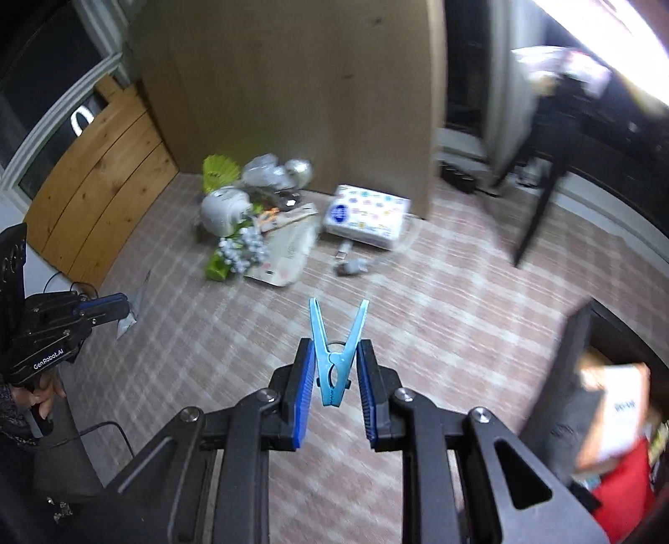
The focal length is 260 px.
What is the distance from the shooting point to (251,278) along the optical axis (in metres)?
0.283

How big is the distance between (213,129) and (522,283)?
1.483ft

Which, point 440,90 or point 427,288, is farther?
point 427,288

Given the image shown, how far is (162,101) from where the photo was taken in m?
0.306

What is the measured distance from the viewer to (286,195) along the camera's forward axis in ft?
1.013

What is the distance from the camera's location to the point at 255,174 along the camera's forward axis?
287 mm

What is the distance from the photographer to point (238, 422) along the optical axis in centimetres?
6.0

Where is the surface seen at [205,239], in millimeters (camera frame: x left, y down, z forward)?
(190, -58, 334)

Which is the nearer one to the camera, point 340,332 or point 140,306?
point 340,332

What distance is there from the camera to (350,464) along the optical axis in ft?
0.568

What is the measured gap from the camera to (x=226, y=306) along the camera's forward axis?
0.276m

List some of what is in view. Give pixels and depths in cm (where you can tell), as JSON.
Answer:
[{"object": "light blue clothes peg", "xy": [336, 359], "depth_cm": 11.0}, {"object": "checked mat", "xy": [439, 300], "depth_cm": 22.1}, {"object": "dark container", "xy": [561, 376]}]

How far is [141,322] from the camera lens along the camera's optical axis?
0.291 m

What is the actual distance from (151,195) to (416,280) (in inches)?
22.71

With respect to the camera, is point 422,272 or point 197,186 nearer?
point 422,272

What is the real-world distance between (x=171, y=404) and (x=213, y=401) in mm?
62

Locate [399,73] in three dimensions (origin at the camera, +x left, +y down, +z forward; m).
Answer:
(-0.052, -0.173, 0.158)

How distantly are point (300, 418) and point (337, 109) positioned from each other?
258mm
